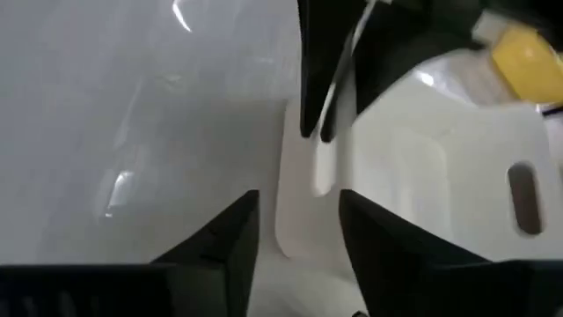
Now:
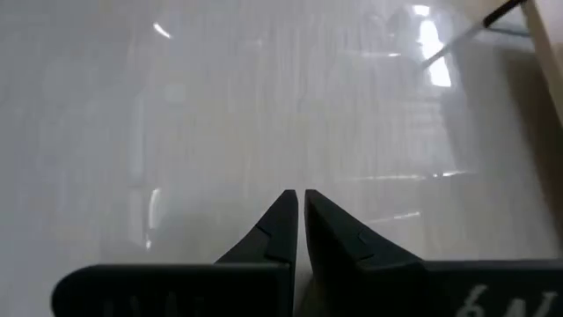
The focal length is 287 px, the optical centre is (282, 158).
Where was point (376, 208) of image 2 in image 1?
hidden
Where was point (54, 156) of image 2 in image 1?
[106, 148]
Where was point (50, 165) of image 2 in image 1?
[101, 156]
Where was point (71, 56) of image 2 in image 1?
[146, 57]
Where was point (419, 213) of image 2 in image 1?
hidden
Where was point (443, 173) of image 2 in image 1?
hidden
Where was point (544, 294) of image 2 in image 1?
on the gripper
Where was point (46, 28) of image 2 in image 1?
[131, 24]
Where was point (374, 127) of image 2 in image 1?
[390, 195]
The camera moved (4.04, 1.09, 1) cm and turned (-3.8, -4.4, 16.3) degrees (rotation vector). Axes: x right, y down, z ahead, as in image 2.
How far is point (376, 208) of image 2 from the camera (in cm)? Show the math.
Same point in image 1: hidden, so can't triangulate
Depth by eye ≈ 20.6 cm
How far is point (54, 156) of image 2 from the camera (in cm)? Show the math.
Same point in image 1: (106, 148)
Lens distortion: small
Without the rotation = (106, 148) rotated by (3.8, 4.4, -16.3) degrees = (136, 175)
Parallax in x = 136 - 54 = 82 px
Pixels from centre = 136 - 282 = -146 px
Depth = (focal length · move right - pixels from centre · move ahead) / parallax = (287 · 4.04 - (-146) · 1) / 82 = (1159.48 - (-146)) / 82 = 1305.48 / 82 = 15.9 cm
